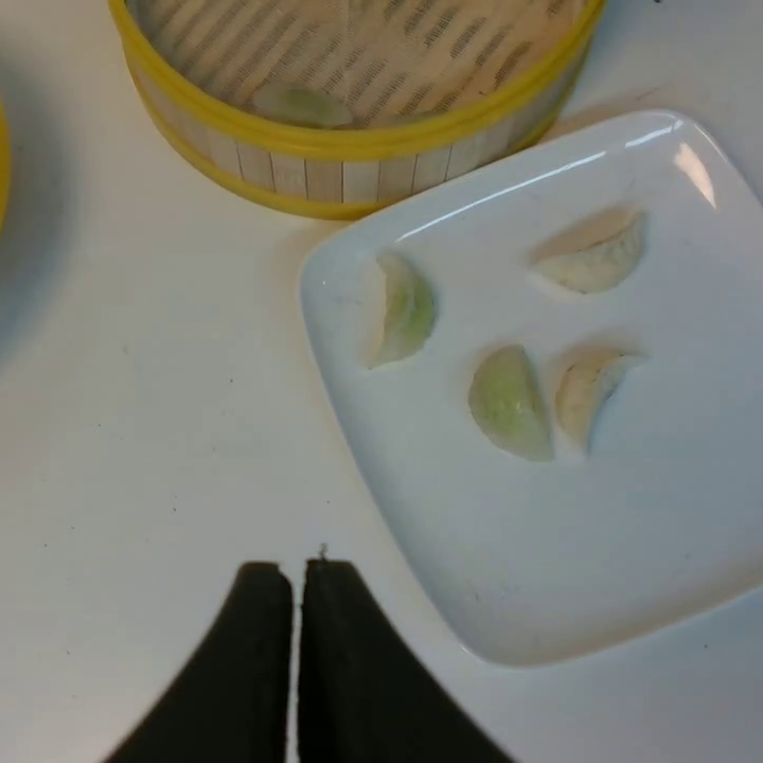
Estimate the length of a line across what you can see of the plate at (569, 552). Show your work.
True size ≈ 23.6 cm
Edges: (492, 165), (709, 609)
Size in the image = sqrt((709 - 492)^2 + (609 - 165)^2) = 494 px
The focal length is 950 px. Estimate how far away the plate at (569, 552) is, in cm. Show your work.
Depth = focal length * true size / size in the image = 950 * 23.6 / 494 = 45.4 cm
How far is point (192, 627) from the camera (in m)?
0.45
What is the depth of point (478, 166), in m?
0.49
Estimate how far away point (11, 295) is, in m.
0.51
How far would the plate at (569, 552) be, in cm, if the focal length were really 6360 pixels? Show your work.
Depth = focal length * true size / size in the image = 6360 * 23.6 / 494 = 303.8 cm
